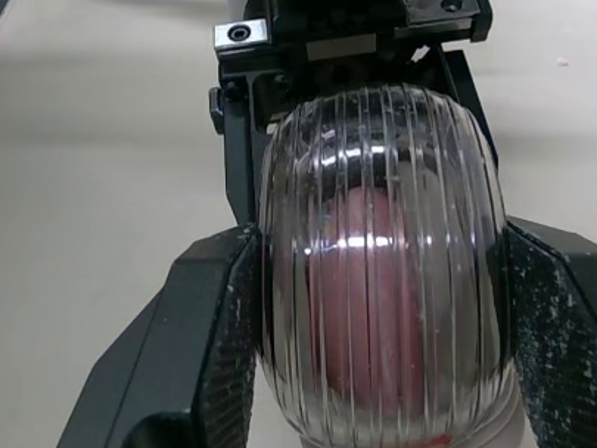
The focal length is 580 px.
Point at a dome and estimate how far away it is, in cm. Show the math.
Position in the image: (379, 286)
Edges: (262, 285), (503, 267)
Size in the image = sqrt((503 - 262)^2 + (285 - 267)^2) = 242 px
True size ≈ 4.1 cm
Distance = focal length * true size / size in the image = 580 * 4.1 / 242 = 9.8 cm
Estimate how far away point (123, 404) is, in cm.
6.1
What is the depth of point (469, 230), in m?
0.09
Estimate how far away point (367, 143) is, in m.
0.10
